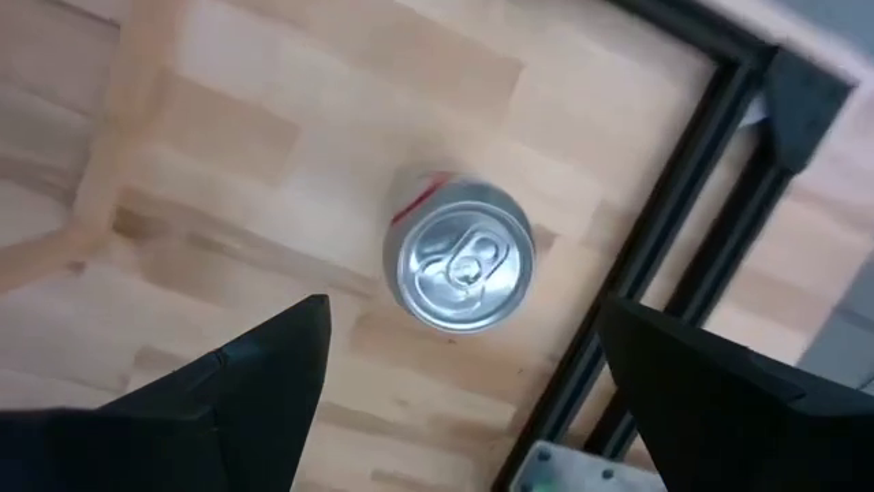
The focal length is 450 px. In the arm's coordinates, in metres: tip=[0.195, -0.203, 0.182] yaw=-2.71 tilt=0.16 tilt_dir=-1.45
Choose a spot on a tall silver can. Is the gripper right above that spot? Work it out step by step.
Tall silver can: pixel (459, 239)
Spot straight below the gripper: (452, 252)
Error right in the picture ≈ 0.003 m
Error up in the picture ≈ 0.005 m
Picture right, in the arm's axes = (cos(yaw), sin(yaw)) = (cos(-2.71), sin(-2.71)) = (-0.908, -0.418)
Picture up, in the arm's axes = (-sin(yaw), cos(yaw)) = (0.418, -0.908)
Move = error right × picture right + error up × picture up = 0.003 × (-0.908, -0.418) + 0.005 × (0.418, -0.908) = (-0.001, -0.006) m
Target = tip + move = (0.195, -0.203) + (-0.001, -0.006) = (0.194, -0.209) m
Distance to move = √((-0.001)² + (-0.006)²) = 0.006 m
Lined up (within 0.02 m)? 0.006 < 0.02, so yes
